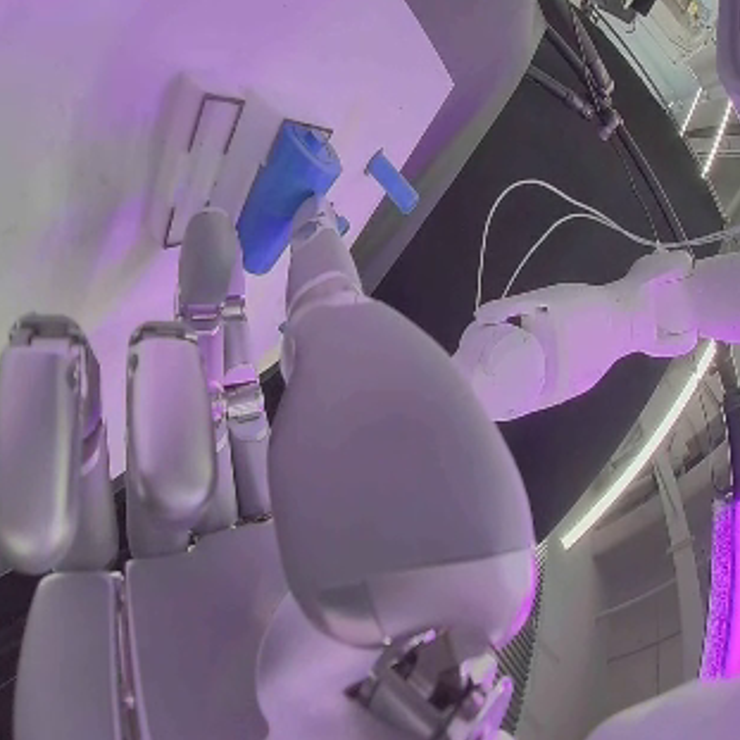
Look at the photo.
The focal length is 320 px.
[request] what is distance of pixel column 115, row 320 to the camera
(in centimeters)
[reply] 12.1 cm
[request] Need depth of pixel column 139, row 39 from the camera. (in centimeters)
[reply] 5.3 cm
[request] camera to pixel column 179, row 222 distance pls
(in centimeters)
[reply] 10.9 cm
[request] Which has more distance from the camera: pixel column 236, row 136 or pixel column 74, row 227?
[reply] pixel column 236, row 136
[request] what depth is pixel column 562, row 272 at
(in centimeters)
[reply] 65.8 cm
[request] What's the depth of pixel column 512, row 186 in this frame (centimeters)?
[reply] 64.0 cm
